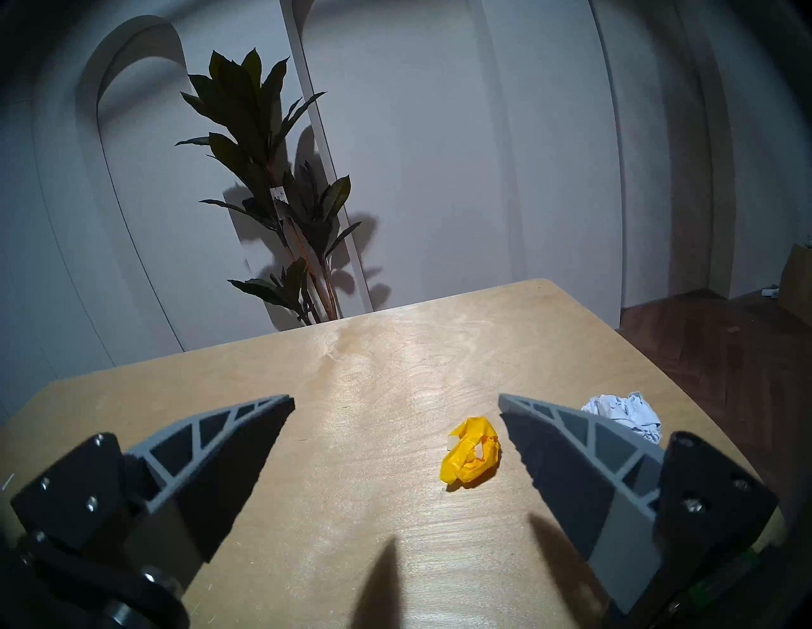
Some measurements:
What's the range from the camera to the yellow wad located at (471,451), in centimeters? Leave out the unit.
19
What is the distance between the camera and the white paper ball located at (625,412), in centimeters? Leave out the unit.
19
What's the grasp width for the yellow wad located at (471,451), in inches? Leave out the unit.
2
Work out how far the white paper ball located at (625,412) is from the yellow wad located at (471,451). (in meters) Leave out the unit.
0.11
